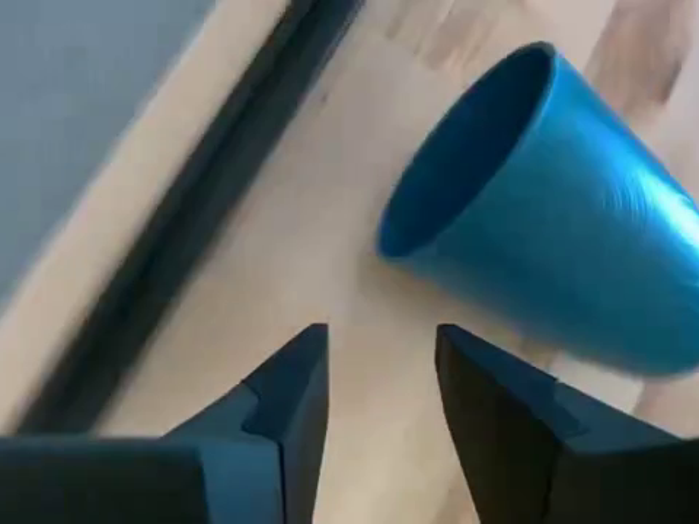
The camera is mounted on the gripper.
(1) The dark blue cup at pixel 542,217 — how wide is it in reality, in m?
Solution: 0.07 m
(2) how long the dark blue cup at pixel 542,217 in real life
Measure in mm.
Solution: 120 mm
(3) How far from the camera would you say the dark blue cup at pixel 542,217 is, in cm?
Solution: 13 cm
